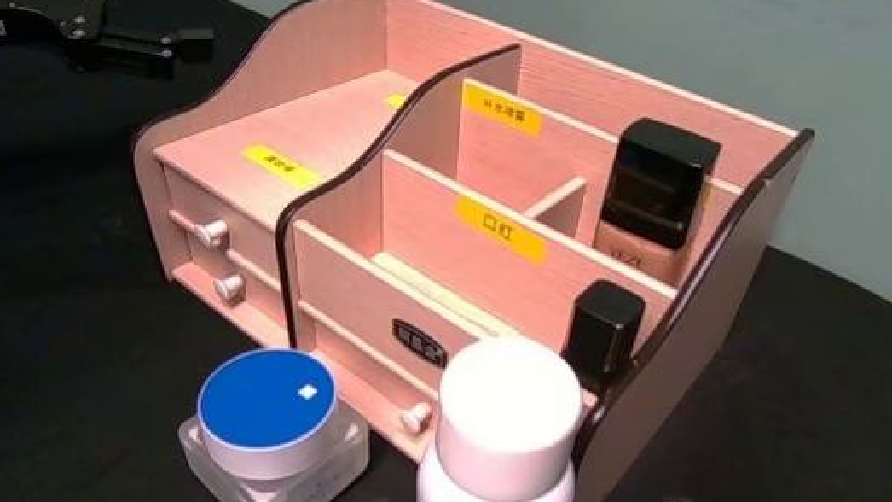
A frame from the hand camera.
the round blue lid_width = 5.3 cm
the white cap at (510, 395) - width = 3.2 cm
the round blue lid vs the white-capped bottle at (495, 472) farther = the round blue lid
